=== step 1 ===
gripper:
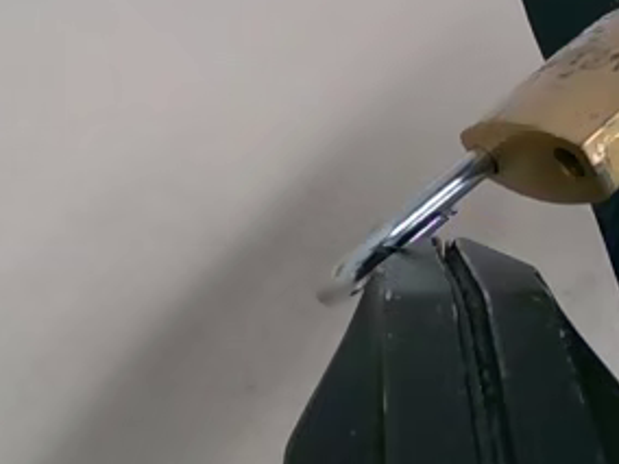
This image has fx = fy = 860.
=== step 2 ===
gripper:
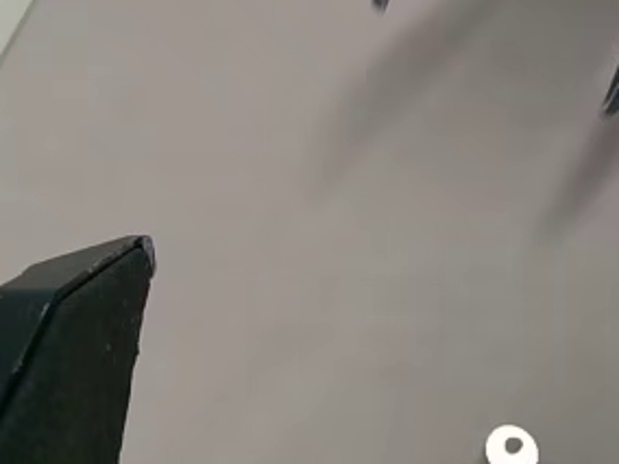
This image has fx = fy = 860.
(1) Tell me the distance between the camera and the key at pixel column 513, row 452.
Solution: roughly 22.1 centimetres
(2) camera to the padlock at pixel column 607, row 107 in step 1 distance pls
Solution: roughly 8.7 centimetres
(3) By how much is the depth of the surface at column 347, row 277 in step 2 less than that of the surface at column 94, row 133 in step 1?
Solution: 4.2 centimetres
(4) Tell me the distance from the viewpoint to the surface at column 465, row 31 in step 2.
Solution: roughly 33.5 centimetres
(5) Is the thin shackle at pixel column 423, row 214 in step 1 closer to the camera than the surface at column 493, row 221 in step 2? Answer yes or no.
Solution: yes
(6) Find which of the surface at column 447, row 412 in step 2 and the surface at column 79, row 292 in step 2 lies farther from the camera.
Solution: the surface at column 447, row 412 in step 2
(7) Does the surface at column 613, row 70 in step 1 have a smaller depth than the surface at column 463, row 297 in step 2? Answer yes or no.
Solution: yes
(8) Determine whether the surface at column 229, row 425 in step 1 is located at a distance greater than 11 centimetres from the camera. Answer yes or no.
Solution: yes
